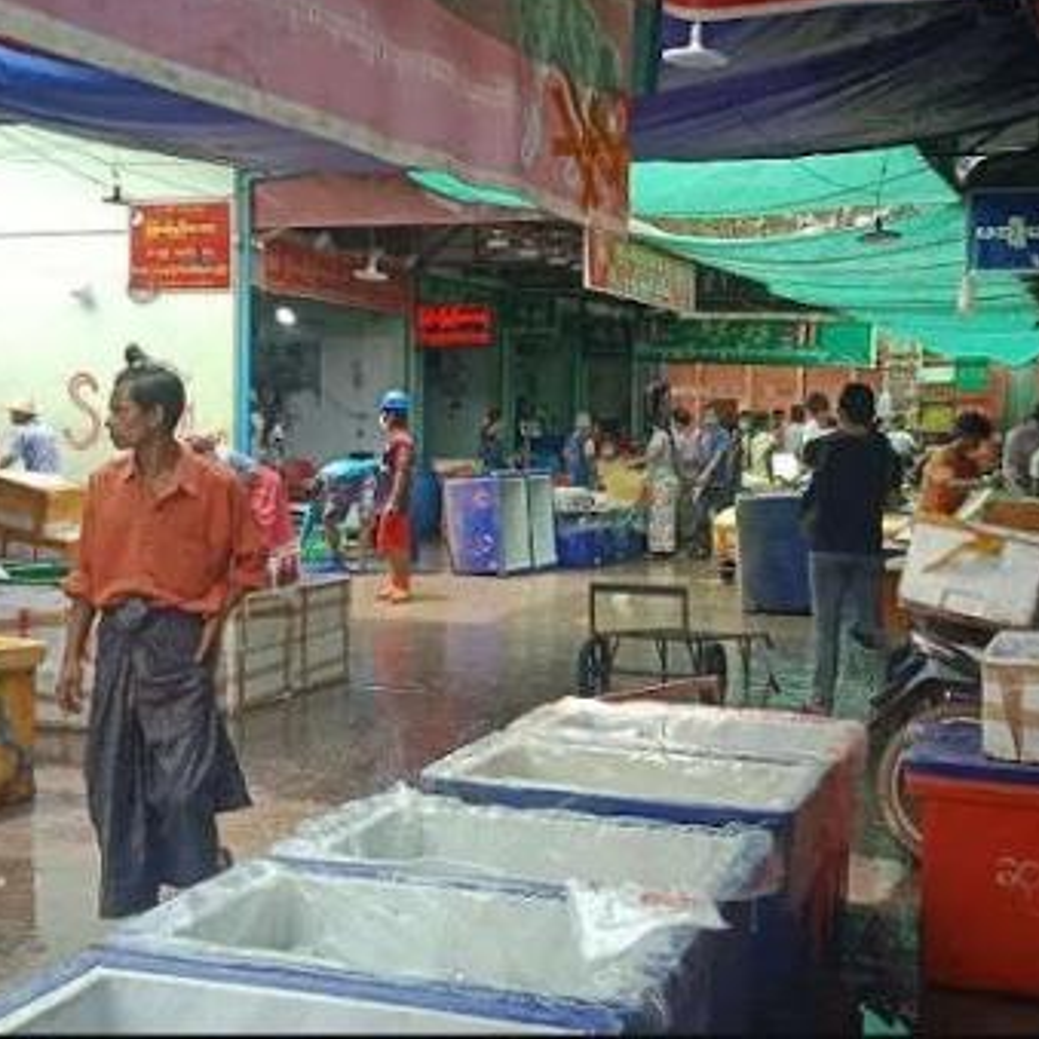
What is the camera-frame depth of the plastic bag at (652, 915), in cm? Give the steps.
Opposite edges: (578, 945), (719, 908)
Actual size parallel to the image plane: about 23.9 cm
Apparent size = sqrt((719 - 578)^2 + (945 - 908)^2) = 146 px
Focal length: about 1650 px
Depth = focal length * actual size / apparent size = 1650 * 23.9 / 146 = 270.1 cm
